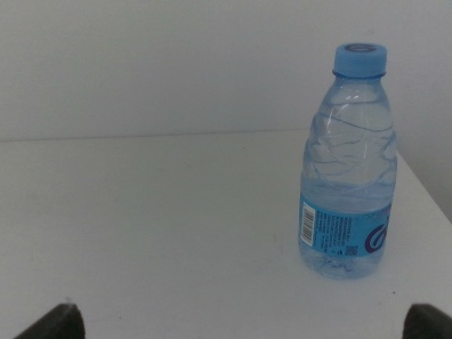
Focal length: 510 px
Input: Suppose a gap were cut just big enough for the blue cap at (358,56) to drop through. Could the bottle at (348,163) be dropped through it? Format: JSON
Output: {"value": "no"}
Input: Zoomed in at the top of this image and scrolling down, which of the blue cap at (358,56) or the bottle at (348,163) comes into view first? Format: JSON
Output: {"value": "the blue cap"}
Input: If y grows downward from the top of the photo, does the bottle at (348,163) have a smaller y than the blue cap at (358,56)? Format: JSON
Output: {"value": "no"}
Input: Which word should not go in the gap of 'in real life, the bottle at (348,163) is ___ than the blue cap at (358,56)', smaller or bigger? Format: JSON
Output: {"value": "smaller"}
